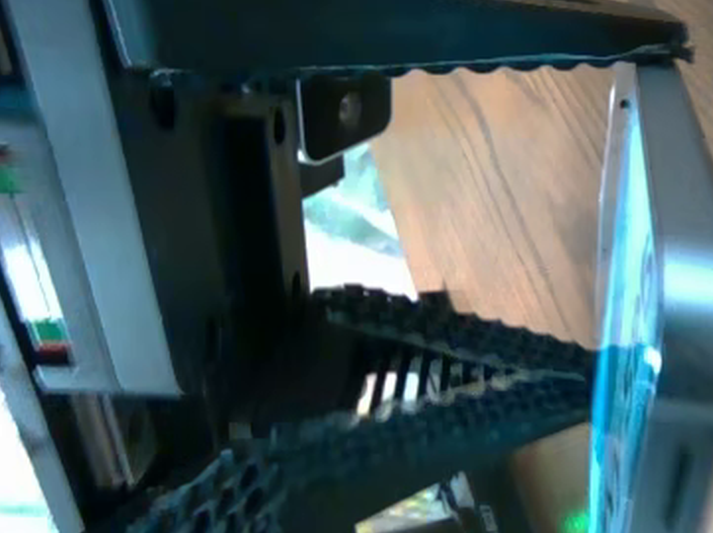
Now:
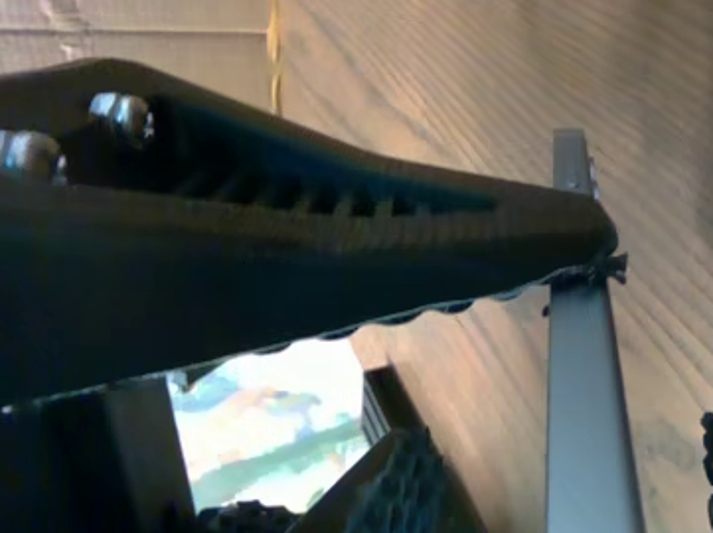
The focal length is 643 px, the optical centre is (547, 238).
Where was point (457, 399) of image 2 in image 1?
hidden
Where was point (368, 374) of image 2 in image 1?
[422, 294]
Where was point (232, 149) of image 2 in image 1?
moved
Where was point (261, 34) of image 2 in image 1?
out of view
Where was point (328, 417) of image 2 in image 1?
hidden
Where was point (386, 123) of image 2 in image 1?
hidden
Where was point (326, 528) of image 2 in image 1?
on the gripper
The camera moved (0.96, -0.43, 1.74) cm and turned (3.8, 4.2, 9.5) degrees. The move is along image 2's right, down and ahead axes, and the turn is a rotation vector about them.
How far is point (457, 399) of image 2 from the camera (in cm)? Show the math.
Same point in image 1: hidden, so can't triangulate
Depth ≈ 36.9 cm
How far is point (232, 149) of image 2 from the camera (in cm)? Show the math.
Same point in image 1: it moved, so can't triangulate
Depth ≈ 8.5 cm
